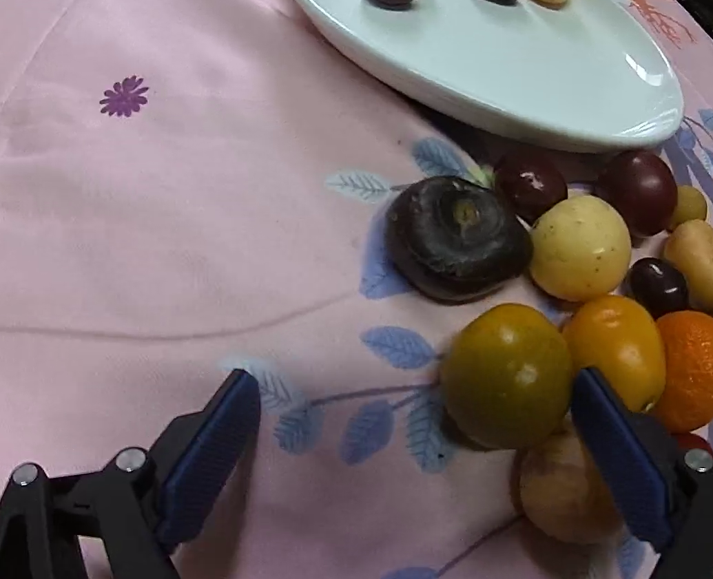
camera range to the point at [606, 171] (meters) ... 0.16
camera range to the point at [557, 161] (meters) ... 0.17
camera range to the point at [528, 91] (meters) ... 0.19
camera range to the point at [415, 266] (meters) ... 0.13
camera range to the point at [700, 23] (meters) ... 0.68
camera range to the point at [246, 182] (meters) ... 0.15
